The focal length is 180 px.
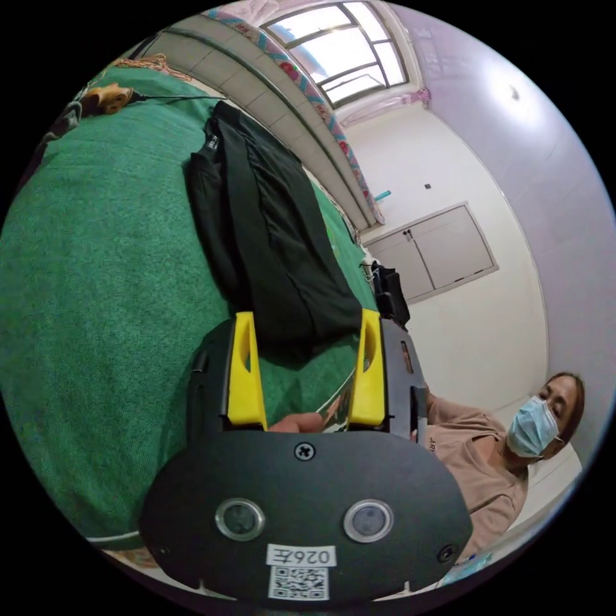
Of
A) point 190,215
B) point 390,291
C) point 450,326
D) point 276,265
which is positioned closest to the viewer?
point 190,215

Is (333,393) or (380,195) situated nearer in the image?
(333,393)

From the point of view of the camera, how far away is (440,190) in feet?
7.451

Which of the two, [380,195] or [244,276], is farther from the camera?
[380,195]

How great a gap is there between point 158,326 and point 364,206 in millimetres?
2859

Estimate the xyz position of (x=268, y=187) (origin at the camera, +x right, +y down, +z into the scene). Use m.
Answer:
(-0.085, -0.257, 0.306)

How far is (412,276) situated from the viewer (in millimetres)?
2707

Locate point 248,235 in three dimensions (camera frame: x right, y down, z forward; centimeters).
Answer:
(-8.7, -11.0, 22.9)

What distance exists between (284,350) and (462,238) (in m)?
3.507

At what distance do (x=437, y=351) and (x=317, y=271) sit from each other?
307.9cm

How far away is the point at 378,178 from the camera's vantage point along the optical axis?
8.967 ft

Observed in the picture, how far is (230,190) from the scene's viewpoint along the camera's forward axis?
21.7 cm

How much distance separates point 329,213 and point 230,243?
2.555ft

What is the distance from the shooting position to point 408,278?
2.745 metres

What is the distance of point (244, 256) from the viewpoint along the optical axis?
0.696ft

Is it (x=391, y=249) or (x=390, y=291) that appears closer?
(x=390, y=291)

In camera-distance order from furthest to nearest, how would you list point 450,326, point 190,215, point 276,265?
1. point 450,326
2. point 276,265
3. point 190,215

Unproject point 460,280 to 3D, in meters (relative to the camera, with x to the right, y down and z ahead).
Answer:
(2.450, -0.548, 2.323)

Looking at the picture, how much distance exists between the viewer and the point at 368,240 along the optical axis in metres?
2.979

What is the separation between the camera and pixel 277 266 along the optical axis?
10.03 inches

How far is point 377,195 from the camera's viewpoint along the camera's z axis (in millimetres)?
2772

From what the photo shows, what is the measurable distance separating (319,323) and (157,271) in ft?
0.762

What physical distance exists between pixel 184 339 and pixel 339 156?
1.982 m
